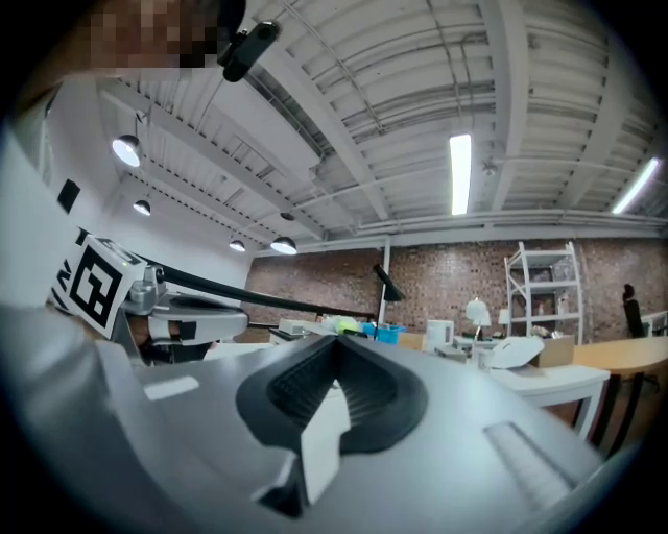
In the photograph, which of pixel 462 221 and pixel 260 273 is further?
pixel 260 273

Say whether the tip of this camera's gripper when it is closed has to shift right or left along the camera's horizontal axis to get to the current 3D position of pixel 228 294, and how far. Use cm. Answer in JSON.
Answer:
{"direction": "left", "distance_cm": 67.7}

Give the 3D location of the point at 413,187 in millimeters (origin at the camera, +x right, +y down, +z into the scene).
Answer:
(1281, -1199, 2293)

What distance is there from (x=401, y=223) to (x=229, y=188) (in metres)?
3.828

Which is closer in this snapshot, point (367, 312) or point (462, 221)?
point (462, 221)

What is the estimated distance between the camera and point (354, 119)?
1.491 meters

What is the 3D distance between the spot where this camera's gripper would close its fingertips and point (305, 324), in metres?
0.897

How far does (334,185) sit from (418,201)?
1.543 meters

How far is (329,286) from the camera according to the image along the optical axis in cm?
373.5

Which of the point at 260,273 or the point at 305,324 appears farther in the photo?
the point at 260,273

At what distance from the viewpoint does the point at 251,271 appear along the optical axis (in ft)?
20.704

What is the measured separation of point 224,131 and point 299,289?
3839 millimetres

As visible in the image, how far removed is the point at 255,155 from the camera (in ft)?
7.058

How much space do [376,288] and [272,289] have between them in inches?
138.12

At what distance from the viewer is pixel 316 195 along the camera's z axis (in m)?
2.544

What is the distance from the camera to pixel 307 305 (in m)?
1.454

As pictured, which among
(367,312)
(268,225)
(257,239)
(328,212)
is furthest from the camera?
(257,239)

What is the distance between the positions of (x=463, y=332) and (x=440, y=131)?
260.8 cm

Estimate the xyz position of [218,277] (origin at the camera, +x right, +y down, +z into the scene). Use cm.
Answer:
(-428.5, 65.1, 498.3)

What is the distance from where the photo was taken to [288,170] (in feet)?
7.275

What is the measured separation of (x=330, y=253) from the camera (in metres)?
4.075

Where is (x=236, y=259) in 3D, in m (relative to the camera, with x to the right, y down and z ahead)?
(-3.865, -0.041, 5.548)

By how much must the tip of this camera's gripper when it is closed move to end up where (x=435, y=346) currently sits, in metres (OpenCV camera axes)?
(0.618, 0.477, 0.689)

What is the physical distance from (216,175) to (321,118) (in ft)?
9.007

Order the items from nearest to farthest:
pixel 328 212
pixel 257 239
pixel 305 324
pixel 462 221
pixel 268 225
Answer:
1. pixel 305 324
2. pixel 462 221
3. pixel 328 212
4. pixel 268 225
5. pixel 257 239

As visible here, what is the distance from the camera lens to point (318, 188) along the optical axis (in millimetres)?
2372

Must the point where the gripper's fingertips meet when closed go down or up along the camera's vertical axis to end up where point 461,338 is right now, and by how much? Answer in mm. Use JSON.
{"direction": "down", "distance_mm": 981}
